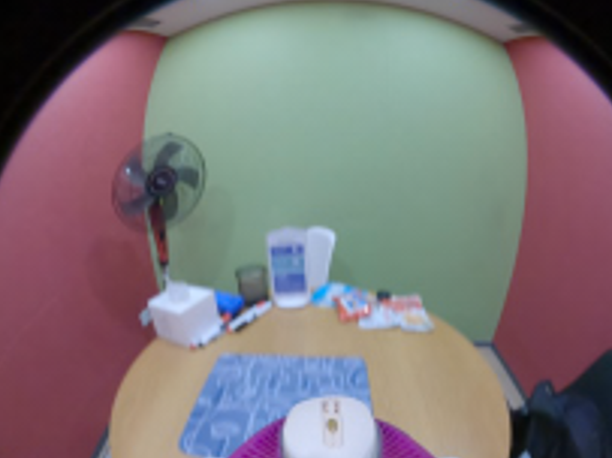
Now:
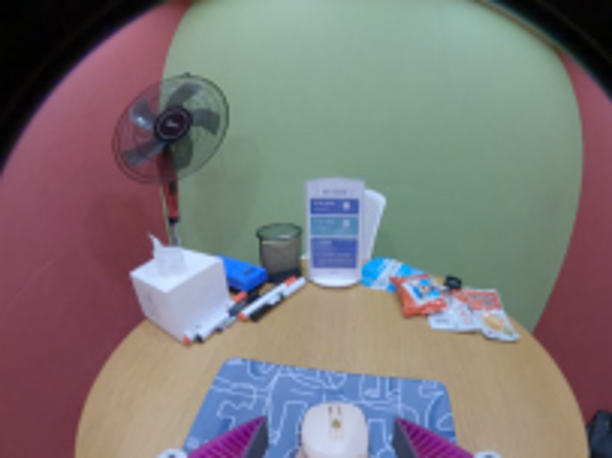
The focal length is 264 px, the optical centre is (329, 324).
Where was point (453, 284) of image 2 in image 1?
[383, 296]
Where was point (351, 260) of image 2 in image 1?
[302, 287]
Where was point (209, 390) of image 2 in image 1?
[210, 373]
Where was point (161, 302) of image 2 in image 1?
[174, 322]
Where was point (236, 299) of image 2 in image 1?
[224, 319]
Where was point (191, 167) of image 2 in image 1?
[177, 217]
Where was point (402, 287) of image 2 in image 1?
[339, 303]
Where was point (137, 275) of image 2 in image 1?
[153, 304]
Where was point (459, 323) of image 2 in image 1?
[382, 322]
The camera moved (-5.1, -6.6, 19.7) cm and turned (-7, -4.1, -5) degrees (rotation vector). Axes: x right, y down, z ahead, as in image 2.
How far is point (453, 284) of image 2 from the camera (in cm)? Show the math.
In image 1: (383, 296)
Lens distortion: too large to triangulate
Depth ~ 51.7 cm
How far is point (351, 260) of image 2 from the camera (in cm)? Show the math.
In image 1: (302, 287)
Lens distortion: small
Corrected for the turn = (302, 287) rotated by (7, 4.1, 5) degrees = (325, 252)
Disparity in x = 325 - 351 = -26 px
Pixels from centre = 325 - 329 = -4 px
Depth = (focal length * move right - pixels from centre * move ahead) / disparity = (264 * (-5.1) - (-4) * 19.7) / (-26) = (-1346.4 - (-78.8)) / (-26) = -1267.6 / (-26) = 48.8 cm
